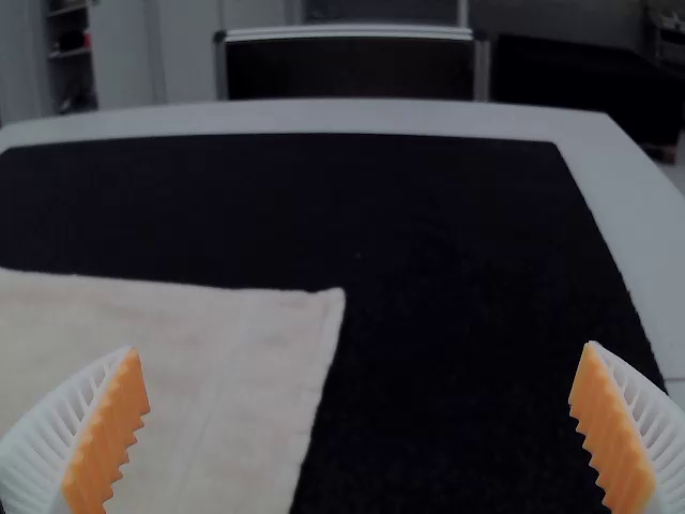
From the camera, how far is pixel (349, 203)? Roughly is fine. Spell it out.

six hundred thirty-eight millimetres

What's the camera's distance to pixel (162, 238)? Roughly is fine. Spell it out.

five hundred eighty-two millimetres

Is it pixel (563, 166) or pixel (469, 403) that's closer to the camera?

pixel (469, 403)

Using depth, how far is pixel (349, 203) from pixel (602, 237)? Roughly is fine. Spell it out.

two hundred seventy-five millimetres

